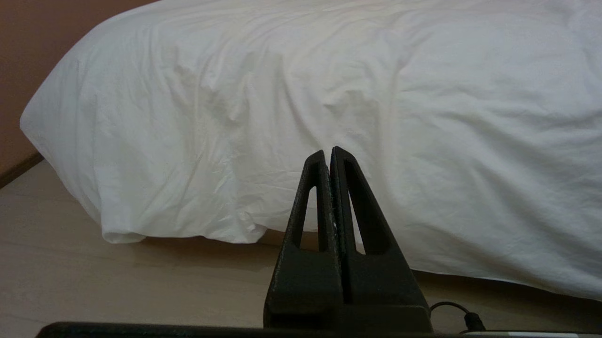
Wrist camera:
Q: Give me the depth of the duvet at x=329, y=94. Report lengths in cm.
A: Around 49.9 centimeters.
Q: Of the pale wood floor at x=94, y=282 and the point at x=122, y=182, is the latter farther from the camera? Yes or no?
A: No.
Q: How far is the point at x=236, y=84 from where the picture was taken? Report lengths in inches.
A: Around 21.5 inches.
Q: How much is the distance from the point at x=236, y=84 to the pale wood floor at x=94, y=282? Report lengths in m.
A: Around 0.727 meters.
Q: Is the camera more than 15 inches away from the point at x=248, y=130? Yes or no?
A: Yes.
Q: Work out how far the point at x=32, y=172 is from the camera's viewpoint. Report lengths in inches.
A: Around 50.4 inches.
